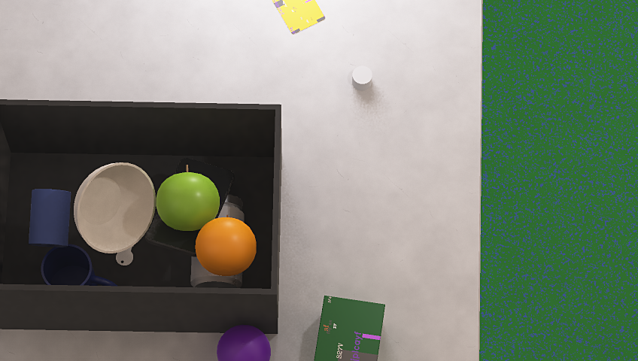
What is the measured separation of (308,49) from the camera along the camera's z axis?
287.1 centimetres

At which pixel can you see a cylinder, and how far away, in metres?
[50, 218], 2.624 metres

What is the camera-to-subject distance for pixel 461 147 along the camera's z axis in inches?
111.02

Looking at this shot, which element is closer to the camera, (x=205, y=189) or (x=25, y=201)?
(x=205, y=189)

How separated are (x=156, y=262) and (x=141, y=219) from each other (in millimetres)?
115

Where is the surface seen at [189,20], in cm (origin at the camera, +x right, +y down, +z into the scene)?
(-18.4, -22.6, 288.5)

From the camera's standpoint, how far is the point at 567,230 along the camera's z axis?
3684 millimetres

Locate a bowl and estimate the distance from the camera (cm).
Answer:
(114, 207), 265.6 cm

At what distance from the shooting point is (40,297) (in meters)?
2.587

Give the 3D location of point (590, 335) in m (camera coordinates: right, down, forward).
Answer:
(0.480, 0.275, 3.613)

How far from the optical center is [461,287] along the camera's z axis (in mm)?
2746

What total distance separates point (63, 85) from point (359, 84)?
413mm

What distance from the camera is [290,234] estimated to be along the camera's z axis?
109.09 inches

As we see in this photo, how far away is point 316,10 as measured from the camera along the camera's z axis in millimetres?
2893

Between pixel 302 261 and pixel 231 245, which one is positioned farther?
pixel 302 261

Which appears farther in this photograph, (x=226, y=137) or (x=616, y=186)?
(x=616, y=186)

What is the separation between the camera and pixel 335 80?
2.855 m

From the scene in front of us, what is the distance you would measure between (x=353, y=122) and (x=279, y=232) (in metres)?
0.218

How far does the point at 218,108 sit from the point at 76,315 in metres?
0.327
